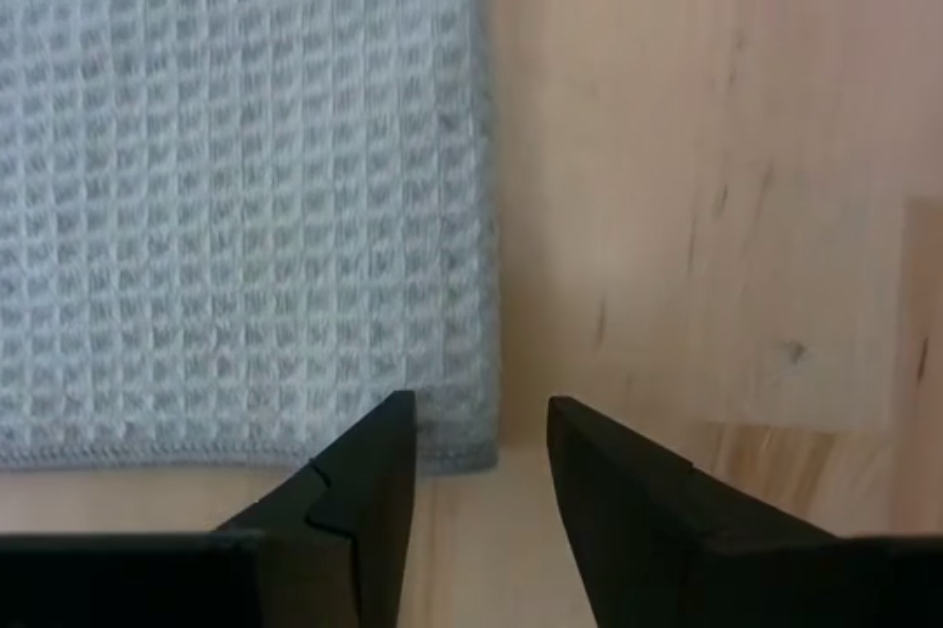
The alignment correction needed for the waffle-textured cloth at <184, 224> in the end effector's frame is 6.5 cm left and 3.3 cm up.
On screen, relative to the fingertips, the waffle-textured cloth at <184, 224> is higher.
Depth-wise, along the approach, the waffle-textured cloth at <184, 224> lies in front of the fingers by 2.7 cm.
